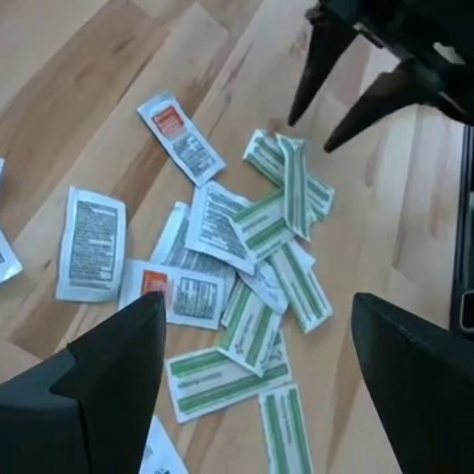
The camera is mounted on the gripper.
Gripper needs to face the green-and-white strip packet at [212, 383]. What's the shift across and up/down?
A) 0.02 m to the left, then 0.11 m down B) 0.02 m to the left, then 0.11 m up
Answer: A) 0.02 m to the left, then 0.11 m down
State the distance between the gripper fingertips and the white packet at [92, 256].
A) 0.27 m B) 0.14 m C) 0.07 m D) 0.04 m
Answer: B) 0.14 m
How far into the scene is the green-and-white strip packet at [212, 383], counting from the camera?
A) 0.12 m B) 0.49 m C) 0.06 m D) 0.25 m
Answer: D) 0.25 m
